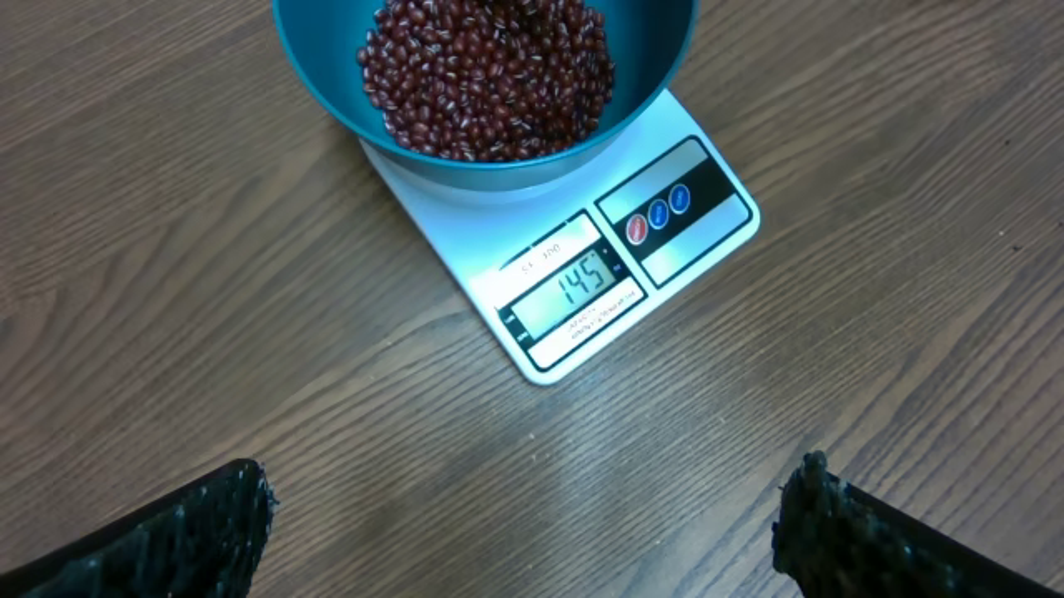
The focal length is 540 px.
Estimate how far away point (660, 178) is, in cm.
28.2
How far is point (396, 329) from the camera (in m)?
0.283
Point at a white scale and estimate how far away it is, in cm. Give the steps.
Position in the image: (571, 254)
Endpoints: (450, 270), (682, 106)
Apparent size = √((682 - 450)² + (270 - 106)²) = 284 px
Actual size ≈ 15.1 cm
Depth = focal length · actual size / apparent size = 540 · 15.1 / 284 = 28.7 cm
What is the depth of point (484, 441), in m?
0.272
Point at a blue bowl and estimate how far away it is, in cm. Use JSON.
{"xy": [323, 25], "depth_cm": 23.4}
